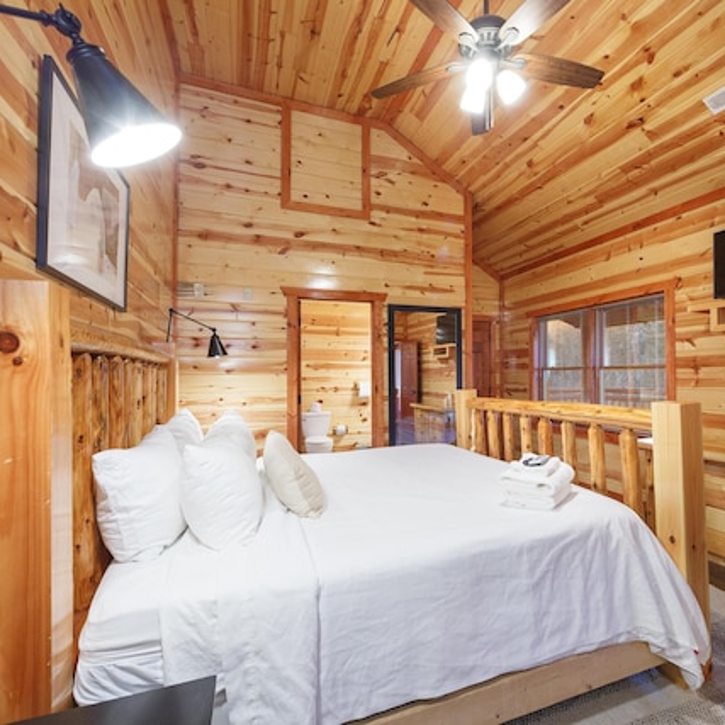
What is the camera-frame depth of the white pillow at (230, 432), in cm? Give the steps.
Opposite edges: (204, 436), (256, 455)
Real size across the view ≈ 31.1 cm
Apparent size = sqrt((256 - 204)^2 + (455 - 436)^2) = 55 px
Focal length ≈ 430 px
Distance from the camera = focal length * real size / apparent size = 430 * 31.1 / 55 = 243.1 cm
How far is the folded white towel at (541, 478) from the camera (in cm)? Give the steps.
Opposite edges: (501, 480), (574, 476)
Real size across the view ≈ 29.9 cm
Apparent size = sqrt((574 - 501)^2 + (480 - 476)^2) = 73 px
Distance from the camera = focal length * real size / apparent size = 430 * 29.9 / 73 = 176.1 cm
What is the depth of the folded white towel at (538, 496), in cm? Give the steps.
Opposite edges: (503, 496), (573, 494)
Real size across the view ≈ 27.8 cm
Apparent size = sqrt((573 - 503)^2 + (496 - 494)^2) = 70 px
Distance from the camera = focal length * real size / apparent size = 430 * 27.8 / 70 = 170.8 cm
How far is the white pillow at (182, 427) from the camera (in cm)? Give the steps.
Opposite edges: (178, 410), (198, 443)
Real size across the view ≈ 20.5 cm
Apparent size = sqrt((198 - 178)^2 + (443 - 410)^2) = 39 px
Distance from the camera = focal length * real size / apparent size = 430 * 20.5 / 39 = 226.0 cm
